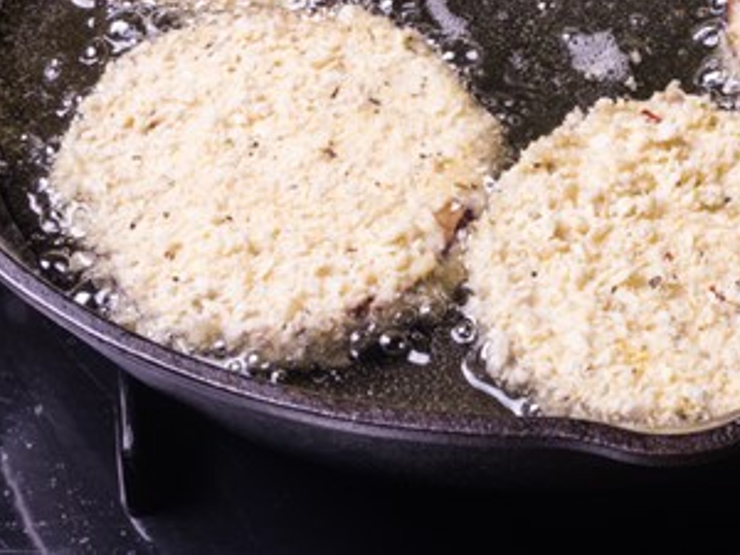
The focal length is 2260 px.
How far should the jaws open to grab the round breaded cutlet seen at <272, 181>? About 0.099 metres
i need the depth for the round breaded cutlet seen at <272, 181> About 0.509 metres
